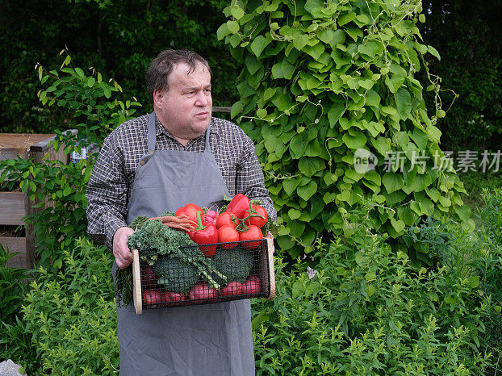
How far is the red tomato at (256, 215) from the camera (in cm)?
182.9
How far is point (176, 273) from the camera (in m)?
1.684
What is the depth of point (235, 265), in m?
1.736
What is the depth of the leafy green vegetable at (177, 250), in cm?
168.0
